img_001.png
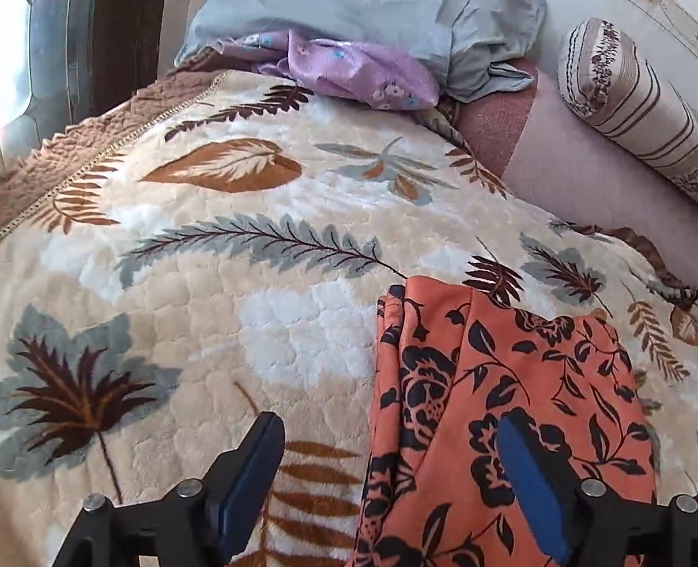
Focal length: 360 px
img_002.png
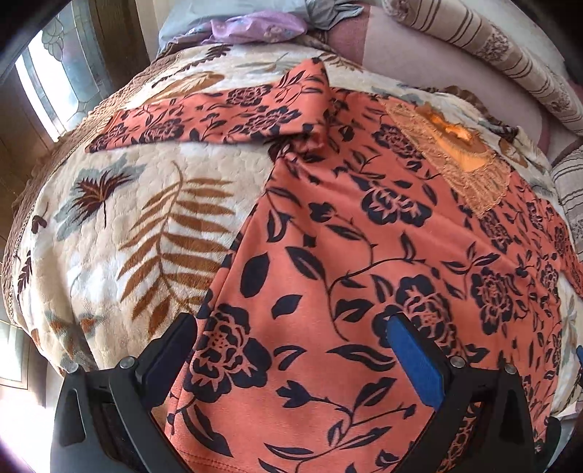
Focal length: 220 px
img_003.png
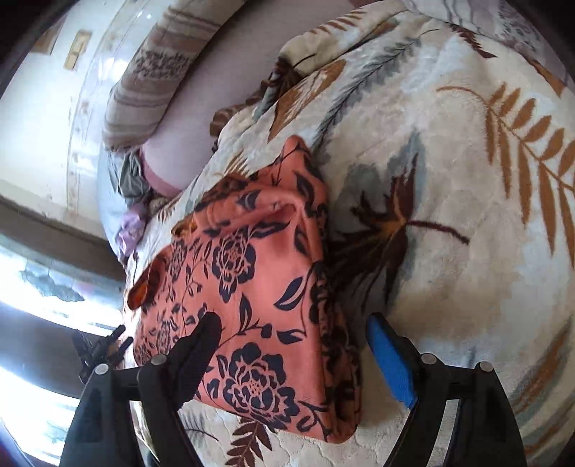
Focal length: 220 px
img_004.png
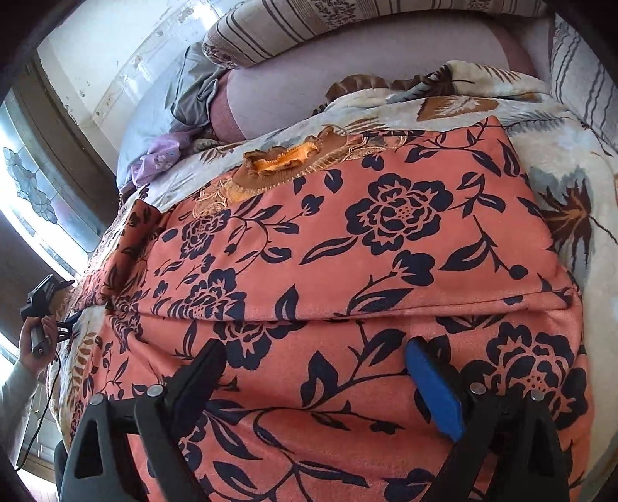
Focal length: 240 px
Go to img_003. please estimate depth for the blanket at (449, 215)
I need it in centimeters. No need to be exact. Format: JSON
{"result_cm": 11}
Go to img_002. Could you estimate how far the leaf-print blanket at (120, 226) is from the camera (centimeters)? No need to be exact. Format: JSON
{"result_cm": 17}
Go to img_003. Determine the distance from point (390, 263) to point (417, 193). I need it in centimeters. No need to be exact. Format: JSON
{"result_cm": 5}
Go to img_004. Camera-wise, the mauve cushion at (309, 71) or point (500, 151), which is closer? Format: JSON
{"result": "point (500, 151)"}
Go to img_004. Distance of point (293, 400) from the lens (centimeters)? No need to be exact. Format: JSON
{"result_cm": 11}
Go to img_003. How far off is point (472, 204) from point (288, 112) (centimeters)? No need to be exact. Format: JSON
{"result_cm": 28}
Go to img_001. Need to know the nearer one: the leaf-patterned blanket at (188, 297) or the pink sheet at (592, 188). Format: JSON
{"result": "leaf-patterned blanket"}
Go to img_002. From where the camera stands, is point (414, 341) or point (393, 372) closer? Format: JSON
{"result": "point (414, 341)"}
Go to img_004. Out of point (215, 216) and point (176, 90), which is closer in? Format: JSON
{"result": "point (215, 216)"}
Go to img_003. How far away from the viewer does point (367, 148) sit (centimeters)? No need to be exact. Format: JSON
{"result_cm": 16}
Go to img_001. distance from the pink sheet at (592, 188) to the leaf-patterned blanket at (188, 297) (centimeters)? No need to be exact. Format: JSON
{"result_cm": 60}
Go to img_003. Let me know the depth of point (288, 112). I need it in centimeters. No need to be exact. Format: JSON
{"result_cm": 28}
